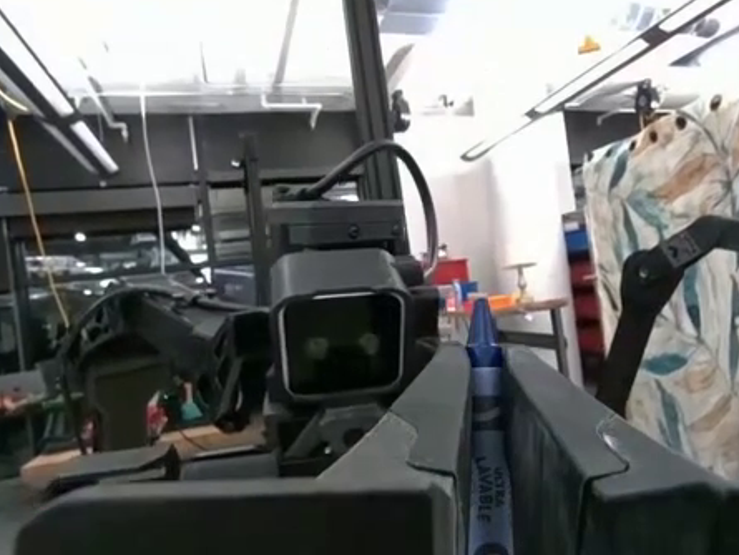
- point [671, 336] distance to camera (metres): 2.10
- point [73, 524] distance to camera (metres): 0.04
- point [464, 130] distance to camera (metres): 4.26
